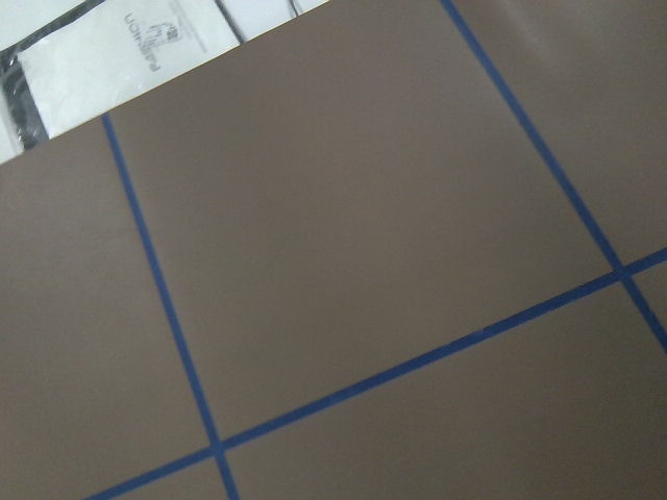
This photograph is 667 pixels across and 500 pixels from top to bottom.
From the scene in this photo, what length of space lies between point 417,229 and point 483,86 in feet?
0.53

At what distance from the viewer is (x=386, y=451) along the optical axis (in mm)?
423

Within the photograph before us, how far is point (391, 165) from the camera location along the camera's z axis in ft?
1.59

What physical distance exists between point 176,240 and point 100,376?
0.15 m

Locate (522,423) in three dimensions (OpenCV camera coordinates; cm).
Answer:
(15.9, 14.4, 40.9)

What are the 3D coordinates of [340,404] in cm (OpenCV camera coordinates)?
(0.6, 13.8, 43.9)

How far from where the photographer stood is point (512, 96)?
1.573ft

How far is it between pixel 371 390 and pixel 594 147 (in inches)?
12.07

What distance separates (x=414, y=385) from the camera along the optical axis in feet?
1.42

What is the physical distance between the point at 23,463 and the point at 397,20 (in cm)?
59.6

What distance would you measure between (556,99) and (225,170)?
0.34 meters

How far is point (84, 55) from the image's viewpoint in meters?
0.71

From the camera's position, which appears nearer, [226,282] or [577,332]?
[577,332]

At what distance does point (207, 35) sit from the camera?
685 mm

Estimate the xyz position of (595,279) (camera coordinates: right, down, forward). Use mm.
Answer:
(230, 24, 426)

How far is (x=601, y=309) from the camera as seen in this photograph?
1.374 ft

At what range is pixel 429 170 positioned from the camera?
0.48m

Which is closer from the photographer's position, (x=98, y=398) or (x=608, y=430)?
(x=608, y=430)

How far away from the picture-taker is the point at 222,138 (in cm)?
52.5

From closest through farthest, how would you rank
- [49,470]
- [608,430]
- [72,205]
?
[608,430] < [49,470] < [72,205]

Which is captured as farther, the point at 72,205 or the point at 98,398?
the point at 72,205

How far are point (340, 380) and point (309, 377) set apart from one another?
0.097 feet

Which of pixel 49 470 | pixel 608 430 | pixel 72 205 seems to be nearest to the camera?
pixel 608 430
